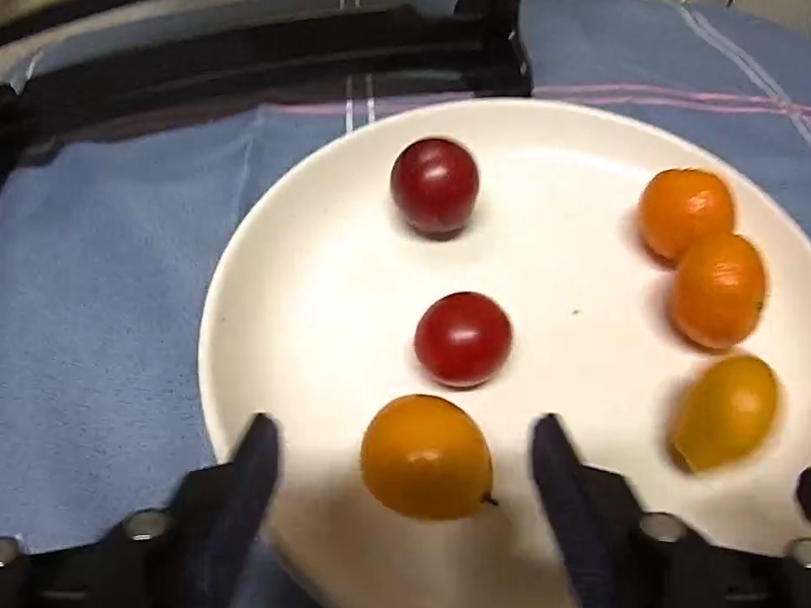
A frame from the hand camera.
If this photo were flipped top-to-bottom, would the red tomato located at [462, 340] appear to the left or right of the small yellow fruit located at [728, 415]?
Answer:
left
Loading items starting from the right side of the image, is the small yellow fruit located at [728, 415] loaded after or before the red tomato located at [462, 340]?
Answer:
before
